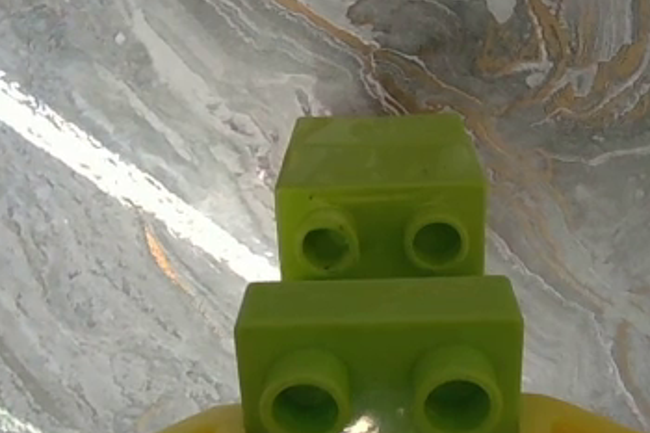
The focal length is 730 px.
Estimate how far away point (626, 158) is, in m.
0.19
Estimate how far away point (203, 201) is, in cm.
19.0
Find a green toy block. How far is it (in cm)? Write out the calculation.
Location: (381, 196)
Edges: (275, 199), (485, 193)
Span in pixels = √((485 − 275)² + (199 − 193)²) = 210 px
True span ≈ 3.0 cm
Depth = focal length × true span ÷ span in pixels = 730 × 3.0 ÷ 210 = 10.4 cm
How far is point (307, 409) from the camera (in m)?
0.08
